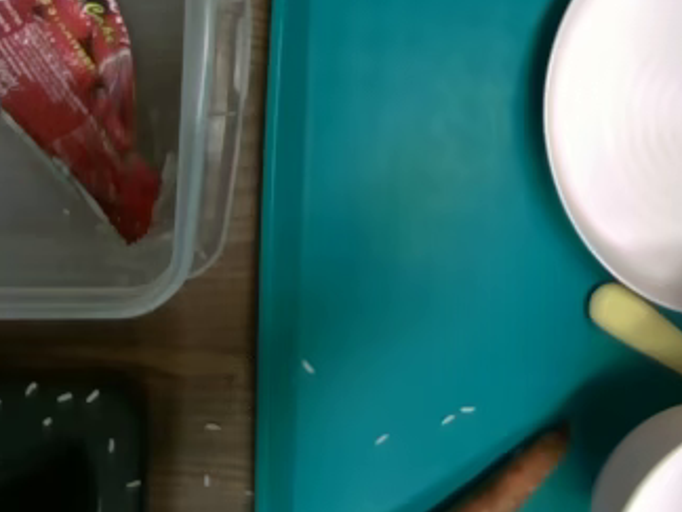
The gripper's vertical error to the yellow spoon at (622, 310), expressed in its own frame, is 4.0 inches down.
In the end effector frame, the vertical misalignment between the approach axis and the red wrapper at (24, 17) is 1.2 inches up.
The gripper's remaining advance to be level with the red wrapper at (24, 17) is 7.4 inches.
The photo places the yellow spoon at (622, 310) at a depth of 12.5 inches.
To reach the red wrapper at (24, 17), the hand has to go left.
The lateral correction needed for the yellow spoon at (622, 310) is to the right.
